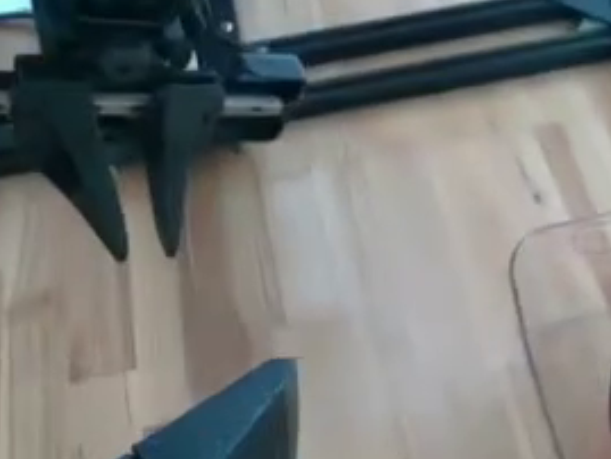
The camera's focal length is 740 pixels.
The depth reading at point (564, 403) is 0.441 m.
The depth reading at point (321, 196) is 0.550 m.
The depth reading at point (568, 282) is 0.487 m.
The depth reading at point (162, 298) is 0.517 m.
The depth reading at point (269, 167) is 0.570 m.
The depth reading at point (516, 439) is 0.433 m.
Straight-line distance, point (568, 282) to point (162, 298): 0.279 m.
